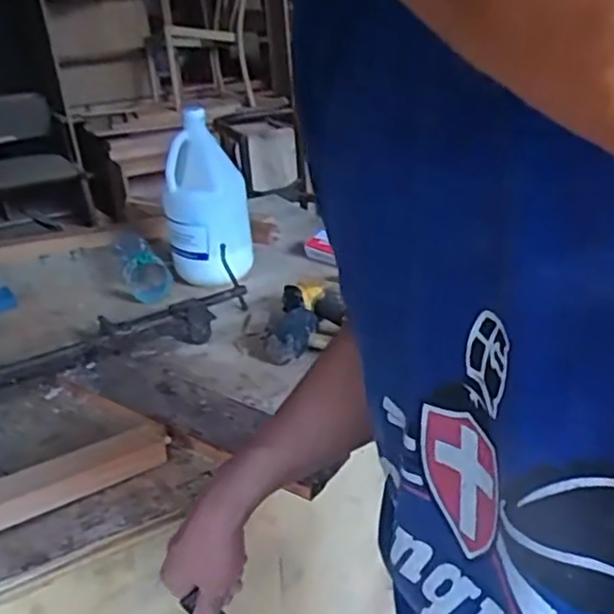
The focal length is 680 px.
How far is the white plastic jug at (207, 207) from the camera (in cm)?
126.3
